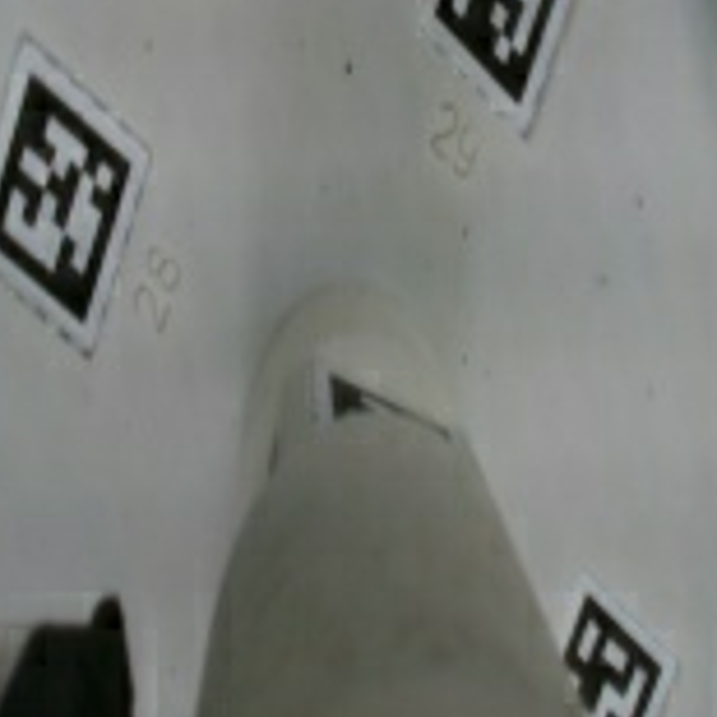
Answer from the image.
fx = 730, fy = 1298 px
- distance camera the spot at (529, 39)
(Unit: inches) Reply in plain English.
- The estimated depth of the spot at (529, 39) from the camera is 5.5 in.
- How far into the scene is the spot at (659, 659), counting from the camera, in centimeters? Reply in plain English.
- From the lens, the spot at (659, 659) is about 15.9 cm away.
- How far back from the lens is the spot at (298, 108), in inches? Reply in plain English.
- The estimated depth of the spot at (298, 108) from the camera is 5.5 in.
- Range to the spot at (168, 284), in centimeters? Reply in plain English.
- Looking through the camera, the spot at (168, 284) is about 14.2 cm away.
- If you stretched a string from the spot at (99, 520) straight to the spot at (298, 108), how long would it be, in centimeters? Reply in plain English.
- The spot at (298, 108) lies at a distance from the spot at (99, 520) of about 6.0 cm.
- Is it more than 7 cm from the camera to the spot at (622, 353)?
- Yes.
